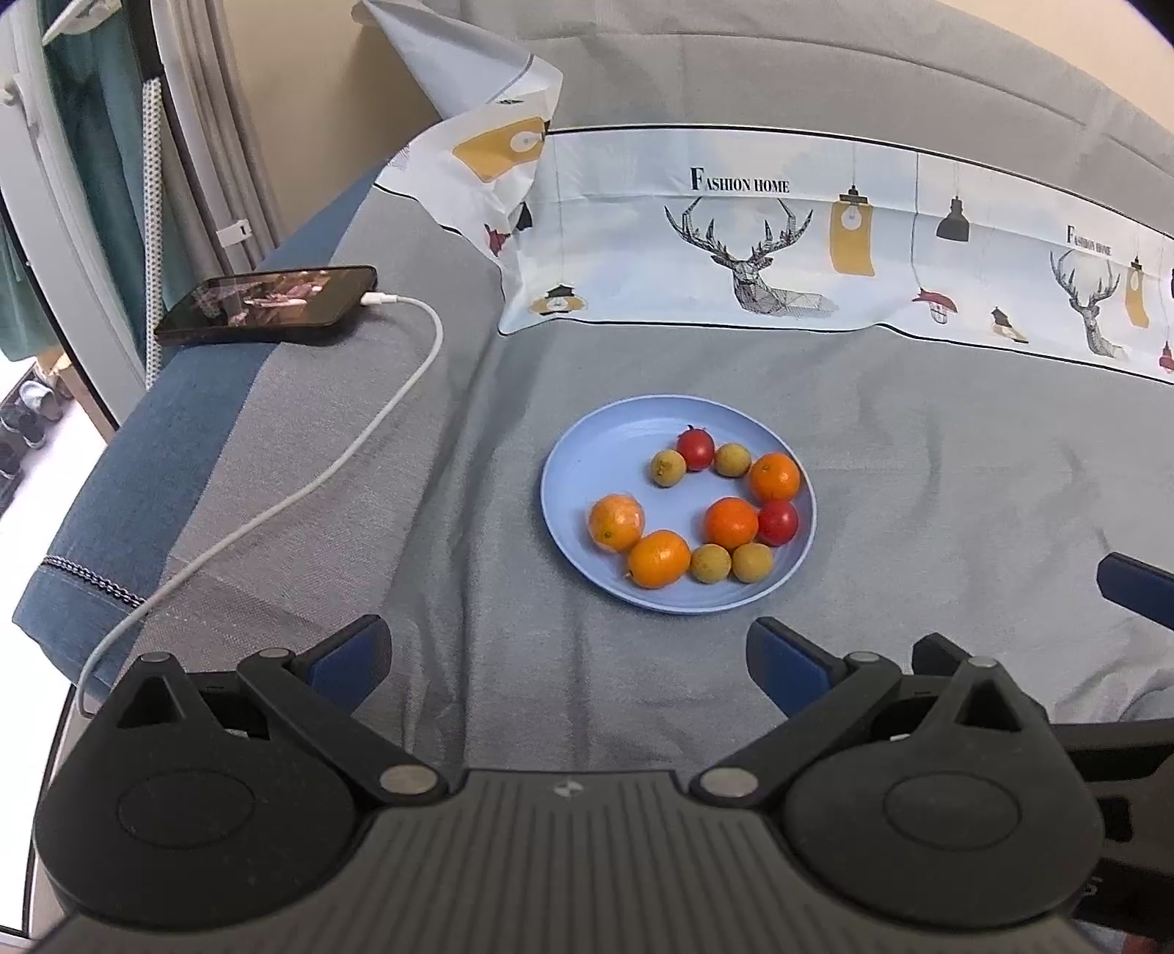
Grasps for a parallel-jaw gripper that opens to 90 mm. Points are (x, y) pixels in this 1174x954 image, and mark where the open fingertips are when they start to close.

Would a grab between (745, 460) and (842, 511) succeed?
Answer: No

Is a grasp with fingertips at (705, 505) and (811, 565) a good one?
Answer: Yes

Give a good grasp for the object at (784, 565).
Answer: [[701, 501], [818, 530]]

